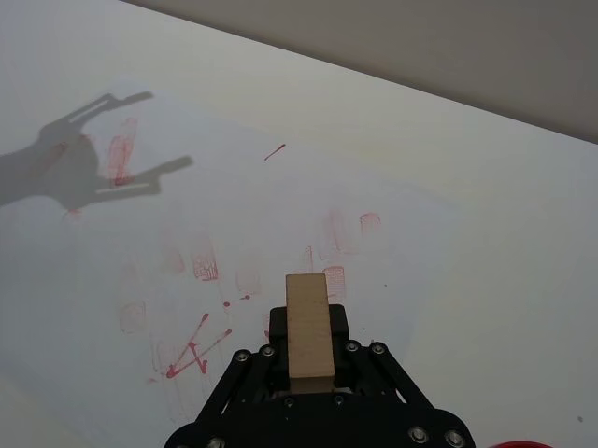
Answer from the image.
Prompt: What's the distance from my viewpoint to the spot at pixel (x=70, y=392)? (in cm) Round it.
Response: 16 centimeters

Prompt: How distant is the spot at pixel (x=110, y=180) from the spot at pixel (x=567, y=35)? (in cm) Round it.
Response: 33 centimeters

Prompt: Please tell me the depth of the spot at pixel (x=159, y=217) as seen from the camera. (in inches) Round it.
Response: 9 inches

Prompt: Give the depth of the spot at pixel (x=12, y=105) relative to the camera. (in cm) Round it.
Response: 29 centimeters

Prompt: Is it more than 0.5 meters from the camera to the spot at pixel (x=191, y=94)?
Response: no

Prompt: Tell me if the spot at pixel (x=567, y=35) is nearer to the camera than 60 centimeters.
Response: yes

